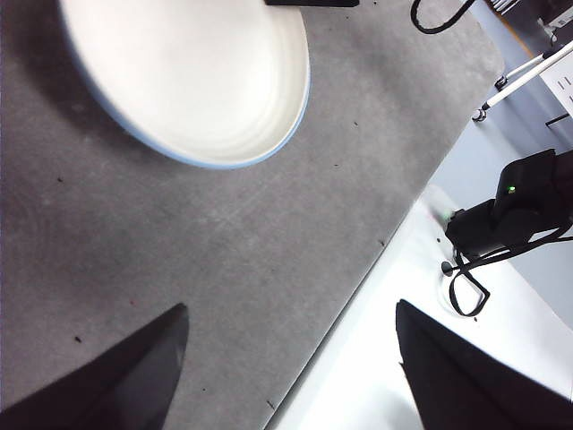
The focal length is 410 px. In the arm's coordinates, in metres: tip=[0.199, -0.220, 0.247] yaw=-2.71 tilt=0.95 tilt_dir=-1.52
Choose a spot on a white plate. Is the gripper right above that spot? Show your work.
White plate: at (188, 71)
Where the gripper would land: (156, 387)
Offset right in the picture ≈ -0.022 m (measured in the arm's xy plane; from this camera angle, the point appears right of the landing spot)
Offset up in the picture ≈ 0.250 m
Picture right, in the arm's axes = (cos(yaw), sin(yaw)) = (cos(-2.71), sin(-2.71)) = (-0.908, -0.418)
Picture up, in the arm's axes = (-sin(yaw), cos(yaw)) = (0.418, -0.908)
Move = offset right × picture right + offset up × picture up = -0.022 × (-0.908, -0.418) + 0.250 × (0.418, -0.908) = (0.124, -0.218) m
Goal = tip + move = (0.199, -0.220) + (0.124, -0.218) = (0.323, -0.438) m
Distance to move = √(0.124² + (-0.218)²) = 0.251 m
Lined up (within 0.02 m)? 0.251 ≥ 0.02, so no
